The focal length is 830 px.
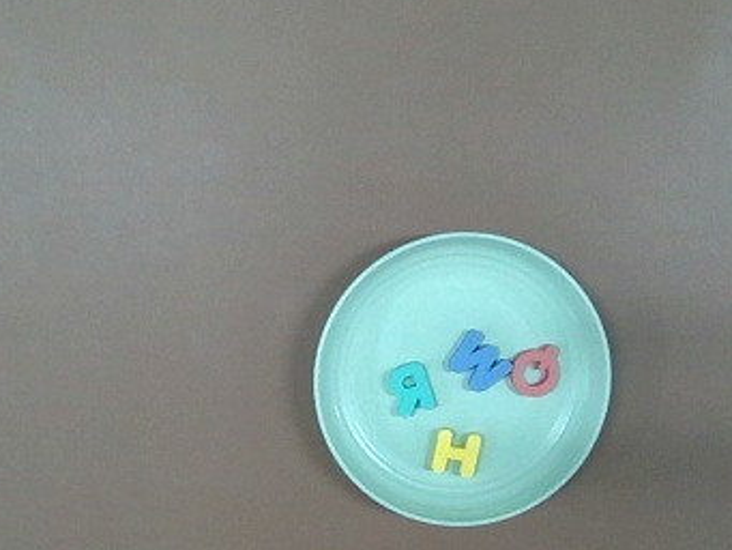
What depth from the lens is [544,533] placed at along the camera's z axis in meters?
0.589

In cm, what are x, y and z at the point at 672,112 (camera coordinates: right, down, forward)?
(20.6, -10.7, 57.7)

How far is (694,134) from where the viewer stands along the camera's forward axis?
57.8 cm

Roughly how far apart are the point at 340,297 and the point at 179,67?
186mm

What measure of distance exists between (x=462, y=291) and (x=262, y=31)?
0.712ft

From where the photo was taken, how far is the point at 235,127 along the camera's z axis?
0.570 m

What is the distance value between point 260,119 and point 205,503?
271 millimetres

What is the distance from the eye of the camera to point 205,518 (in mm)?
583

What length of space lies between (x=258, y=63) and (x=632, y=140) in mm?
256

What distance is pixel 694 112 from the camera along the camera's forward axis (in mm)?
578

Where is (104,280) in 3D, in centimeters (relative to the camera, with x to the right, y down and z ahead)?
(-18.1, 0.4, 57.3)

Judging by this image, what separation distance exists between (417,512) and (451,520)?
0.080 feet

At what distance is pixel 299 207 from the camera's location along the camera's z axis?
57.4 cm

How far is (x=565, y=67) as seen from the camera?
57.4 cm

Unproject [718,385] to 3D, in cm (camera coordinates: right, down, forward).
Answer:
(24.9, 7.9, 58.7)

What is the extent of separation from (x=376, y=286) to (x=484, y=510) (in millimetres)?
172

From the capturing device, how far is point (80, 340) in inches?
22.62

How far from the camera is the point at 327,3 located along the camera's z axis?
56.8 cm
